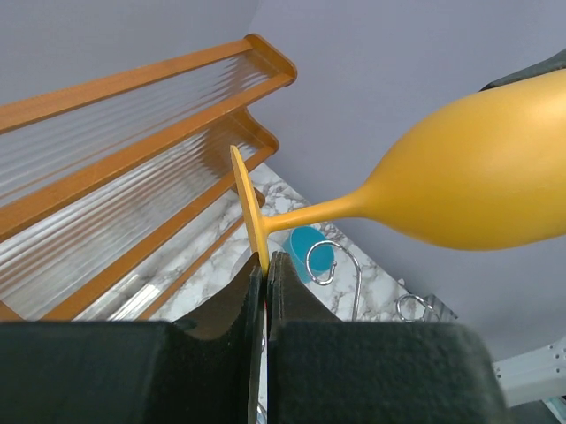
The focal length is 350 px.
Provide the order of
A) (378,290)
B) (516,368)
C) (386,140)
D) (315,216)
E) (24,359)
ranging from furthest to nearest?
(378,290), (386,140), (516,368), (315,216), (24,359)

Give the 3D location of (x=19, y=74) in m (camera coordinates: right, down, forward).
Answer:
(-0.324, -0.173, 0.417)

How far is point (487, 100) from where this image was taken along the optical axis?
150 mm

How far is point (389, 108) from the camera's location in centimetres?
71.0

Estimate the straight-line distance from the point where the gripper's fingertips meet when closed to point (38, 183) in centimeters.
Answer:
28.5

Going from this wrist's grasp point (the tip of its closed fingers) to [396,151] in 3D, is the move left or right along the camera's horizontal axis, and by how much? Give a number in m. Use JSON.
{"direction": "right", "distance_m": 0.058}

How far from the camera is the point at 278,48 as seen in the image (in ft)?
2.487

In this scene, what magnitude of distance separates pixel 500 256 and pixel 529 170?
0.724 metres

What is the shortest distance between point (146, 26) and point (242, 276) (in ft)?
1.822

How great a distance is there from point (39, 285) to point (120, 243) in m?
0.129

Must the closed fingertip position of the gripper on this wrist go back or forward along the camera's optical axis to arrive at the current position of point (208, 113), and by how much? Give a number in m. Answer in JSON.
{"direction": "forward", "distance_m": 0.268}

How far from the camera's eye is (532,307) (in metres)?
0.774

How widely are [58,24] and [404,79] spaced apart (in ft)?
1.858

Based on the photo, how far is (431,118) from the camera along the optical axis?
160 mm

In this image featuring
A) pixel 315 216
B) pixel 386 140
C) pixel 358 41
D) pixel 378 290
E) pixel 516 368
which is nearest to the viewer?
pixel 315 216

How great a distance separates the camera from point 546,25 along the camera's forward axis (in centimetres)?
53.1

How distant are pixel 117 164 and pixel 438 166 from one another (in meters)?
0.273

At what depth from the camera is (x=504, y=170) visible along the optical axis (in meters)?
0.140

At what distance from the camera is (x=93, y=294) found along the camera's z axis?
0.363 m

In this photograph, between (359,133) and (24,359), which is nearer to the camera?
(24,359)

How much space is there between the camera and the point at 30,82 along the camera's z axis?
435mm

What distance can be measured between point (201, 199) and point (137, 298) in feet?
0.627

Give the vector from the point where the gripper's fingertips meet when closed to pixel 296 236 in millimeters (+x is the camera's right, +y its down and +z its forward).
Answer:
(24, 14, 421)

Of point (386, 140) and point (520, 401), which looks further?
point (386, 140)

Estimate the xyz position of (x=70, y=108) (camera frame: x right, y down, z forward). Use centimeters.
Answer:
(-20.7, -10.4, 32.8)

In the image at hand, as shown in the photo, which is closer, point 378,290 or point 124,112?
point 124,112

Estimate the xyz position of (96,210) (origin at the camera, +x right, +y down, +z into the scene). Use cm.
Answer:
(-32.5, -1.0, 59.0)
